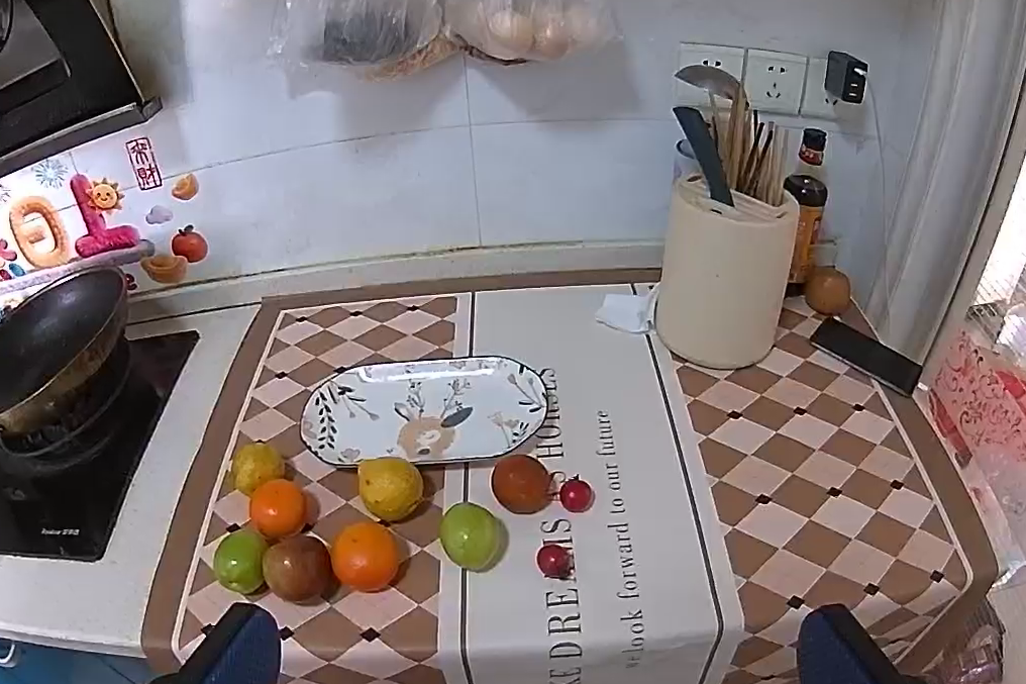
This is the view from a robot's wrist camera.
Query: Which should you avoid if you want the smaller object, the oval patterned plate located at (427, 411) or the yellow fruit located at (388, 484)?
a. the oval patterned plate
b. the yellow fruit
Result: a. the oval patterned plate
Query: Dragging the mouse pointer from the black wok to the dark phone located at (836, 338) in this image, which way would it move, left or right?
a. left
b. right
Result: b. right
Query: Which is horizontally closer to the image's left edge, the yellow fruit located at (388, 484) or the black wok?
a. the yellow fruit
b. the black wok
Result: b. the black wok
Query: If the yellow fruit located at (388, 484) slid steadily leftward across the picture while the dark phone stayed put, would their side-to-side gap shrink at first?
a. no
b. yes
Result: a. no
Query: Scanning upward from the bottom edge of the image, which of the black wok or the yellow fruit located at (388, 484) do you hit first?
a. the black wok
b. the yellow fruit
Result: b. the yellow fruit
